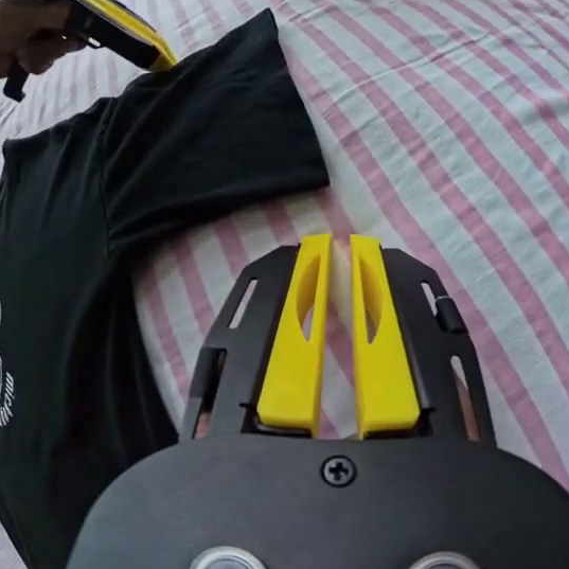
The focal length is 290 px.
I want to know how far point <507, 158> is from the camera.
Answer: Around 0.181 metres.
What's the spatial distance between point <124, 334> and point <564, 381>?
Answer: Around 0.366 metres.
What distance is point <330, 490> from the camera at?
Answer: Around 0.048 metres.
Which of these two is further from the camera: point <124, 334>, point <495, 262>?
Answer: Point <124, 334>.
Okay, point <318, 23> versus point <564, 381>: which one's closer to the camera?
Answer: Point <564, 381>.
